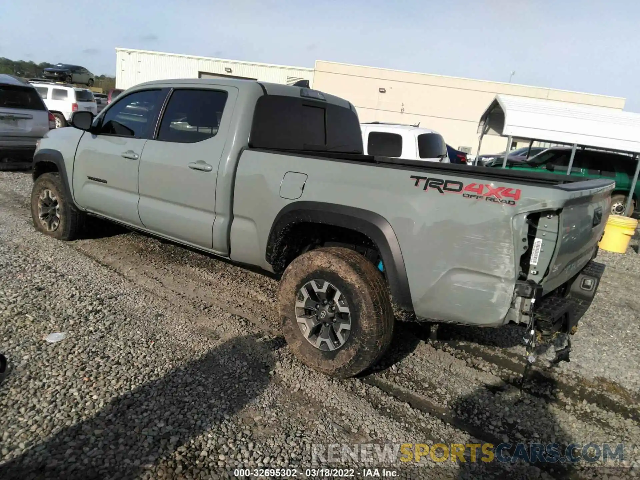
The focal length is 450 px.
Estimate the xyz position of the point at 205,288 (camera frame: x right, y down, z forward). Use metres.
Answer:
(-1.16, 0.49, 4.60)

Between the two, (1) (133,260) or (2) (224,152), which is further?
(1) (133,260)

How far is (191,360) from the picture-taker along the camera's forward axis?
10.6 ft

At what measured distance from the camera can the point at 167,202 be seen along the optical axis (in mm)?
4195

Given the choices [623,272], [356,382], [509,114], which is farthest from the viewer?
[509,114]

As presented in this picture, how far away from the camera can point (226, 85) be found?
3979 mm

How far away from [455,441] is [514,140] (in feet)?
48.1

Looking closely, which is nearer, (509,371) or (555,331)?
(555,331)

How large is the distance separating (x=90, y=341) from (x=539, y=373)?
344cm

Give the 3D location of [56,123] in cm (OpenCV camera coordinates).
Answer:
(-620, -274, 1062)

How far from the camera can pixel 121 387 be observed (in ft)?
9.29

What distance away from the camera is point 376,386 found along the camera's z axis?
319 centimetres

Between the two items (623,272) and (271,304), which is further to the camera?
(623,272)

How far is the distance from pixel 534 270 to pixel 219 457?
1.98 metres

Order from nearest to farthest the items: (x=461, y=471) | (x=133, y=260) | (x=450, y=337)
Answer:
(x=461, y=471) < (x=450, y=337) < (x=133, y=260)

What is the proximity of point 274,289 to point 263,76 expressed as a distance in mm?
27934

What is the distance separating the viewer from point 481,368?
3.56 meters

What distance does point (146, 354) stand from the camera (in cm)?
325

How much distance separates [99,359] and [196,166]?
169 cm

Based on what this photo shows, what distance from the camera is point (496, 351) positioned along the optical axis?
12.8ft

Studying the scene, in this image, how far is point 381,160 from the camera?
4926 millimetres

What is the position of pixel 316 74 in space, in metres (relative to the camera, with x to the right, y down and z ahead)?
(-0.24, -10.50, 28.62)

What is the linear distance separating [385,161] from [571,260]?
2.44 m
